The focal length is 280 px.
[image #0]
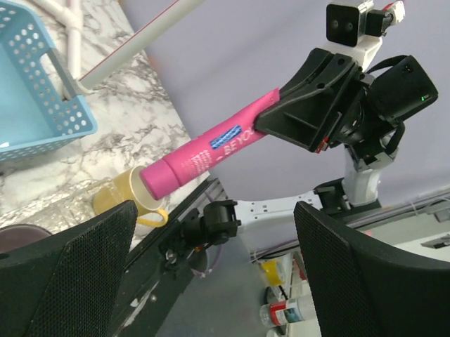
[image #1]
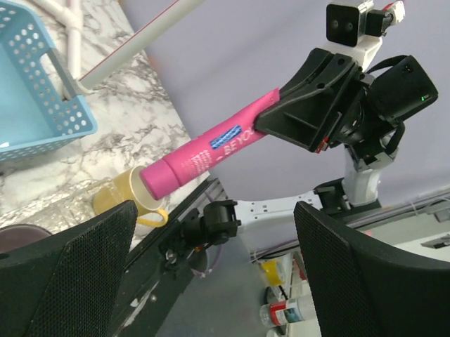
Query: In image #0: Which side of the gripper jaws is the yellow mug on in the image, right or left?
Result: left
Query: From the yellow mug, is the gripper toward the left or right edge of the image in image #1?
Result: right
